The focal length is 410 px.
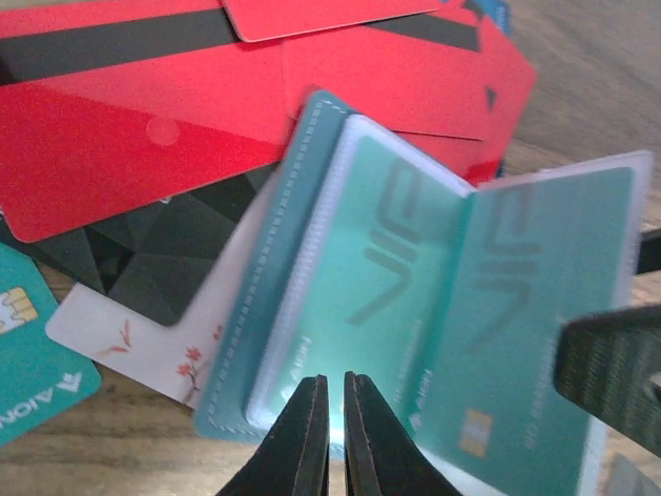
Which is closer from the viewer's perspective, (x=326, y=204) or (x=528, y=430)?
(x=528, y=430)

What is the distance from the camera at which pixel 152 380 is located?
10.7cm

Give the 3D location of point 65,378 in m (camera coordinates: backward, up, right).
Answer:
(-0.099, -0.032, -0.064)

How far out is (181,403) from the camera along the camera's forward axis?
11.0 centimetres

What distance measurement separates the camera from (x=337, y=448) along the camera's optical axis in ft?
0.403

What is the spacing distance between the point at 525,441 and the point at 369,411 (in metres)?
0.051

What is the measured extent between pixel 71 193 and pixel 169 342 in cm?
4.5

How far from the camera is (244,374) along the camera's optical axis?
11.0 cm

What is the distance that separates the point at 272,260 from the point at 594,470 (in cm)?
9.2

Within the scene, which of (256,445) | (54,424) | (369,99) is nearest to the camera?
(54,424)

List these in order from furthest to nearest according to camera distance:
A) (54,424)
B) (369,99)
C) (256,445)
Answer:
(369,99) > (256,445) > (54,424)

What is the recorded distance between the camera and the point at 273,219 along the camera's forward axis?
118 millimetres

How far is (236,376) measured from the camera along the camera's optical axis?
10.9 centimetres

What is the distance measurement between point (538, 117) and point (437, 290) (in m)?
0.107

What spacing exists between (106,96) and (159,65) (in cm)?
1.7

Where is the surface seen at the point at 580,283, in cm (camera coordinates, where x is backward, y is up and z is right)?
(-10.2, -0.9, 6.3)

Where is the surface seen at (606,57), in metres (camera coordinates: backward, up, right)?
(-0.215, 0.101, 0.147)

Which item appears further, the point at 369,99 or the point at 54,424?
the point at 369,99

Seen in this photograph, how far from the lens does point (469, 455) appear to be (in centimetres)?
10.8

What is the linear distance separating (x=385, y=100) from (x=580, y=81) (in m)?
0.125

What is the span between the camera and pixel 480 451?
10.6 centimetres

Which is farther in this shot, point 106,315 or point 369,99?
point 369,99

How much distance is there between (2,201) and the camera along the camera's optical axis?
0.313 ft
